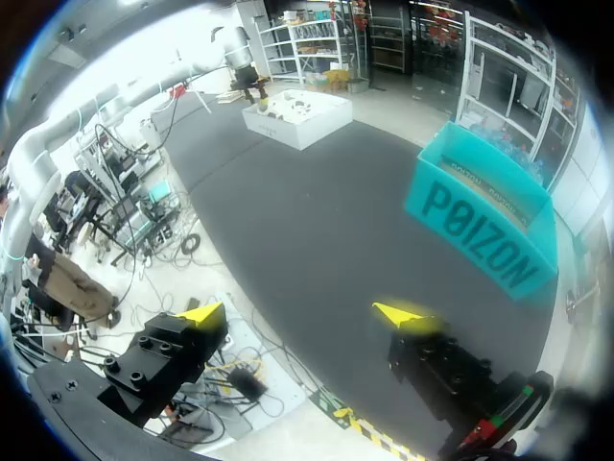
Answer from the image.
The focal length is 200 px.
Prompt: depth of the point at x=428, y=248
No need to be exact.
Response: Approx. 15 inches

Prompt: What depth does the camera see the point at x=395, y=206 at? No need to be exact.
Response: Approx. 18 inches

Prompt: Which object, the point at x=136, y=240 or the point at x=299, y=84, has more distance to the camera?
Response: The point at x=299, y=84

